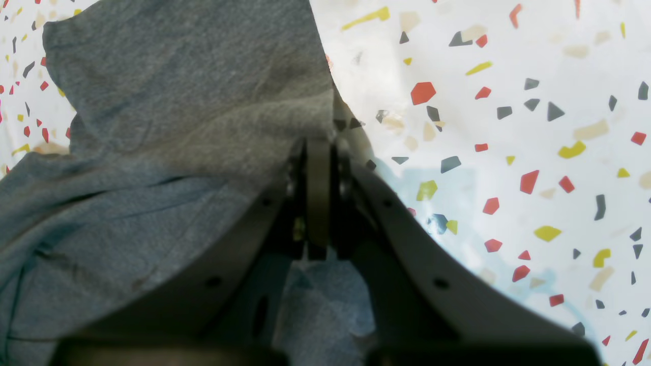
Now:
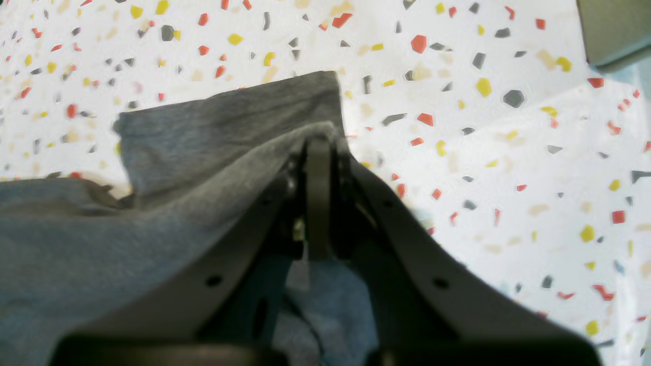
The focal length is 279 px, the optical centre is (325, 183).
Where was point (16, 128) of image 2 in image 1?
out of view
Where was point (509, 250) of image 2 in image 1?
[600, 50]
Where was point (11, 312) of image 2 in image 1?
[1, 214]
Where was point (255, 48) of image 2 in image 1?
out of view
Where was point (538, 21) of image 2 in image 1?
out of view
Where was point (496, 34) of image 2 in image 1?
out of view
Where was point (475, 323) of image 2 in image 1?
on the gripper
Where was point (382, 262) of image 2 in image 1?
on the gripper
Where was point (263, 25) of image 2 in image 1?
out of view
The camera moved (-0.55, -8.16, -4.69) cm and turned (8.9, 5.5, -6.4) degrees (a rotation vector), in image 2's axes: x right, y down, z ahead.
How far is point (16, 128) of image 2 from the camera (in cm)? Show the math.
In image 1: out of view, so can't triangulate
Estimated depth: about 26.2 cm
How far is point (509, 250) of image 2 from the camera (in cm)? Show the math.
In image 1: (600, 50)
Lens distortion: small
Without the rotation = (600, 50) rotated by (-8.9, -5.5, 6.4) degrees = (549, 134)
Shift in y = 134 - 250 = -116 px
Pixels from centre = 134 - 183 = -49 px
Depth = (focal length * move down - pixels from centre * move ahead) / shift = (279 * (-8.16) - (-49) * (-4.69)) / (-116) = (-2276.64 - 229.81) / (-116) = -2506.45 / (-116) = 21.6 cm
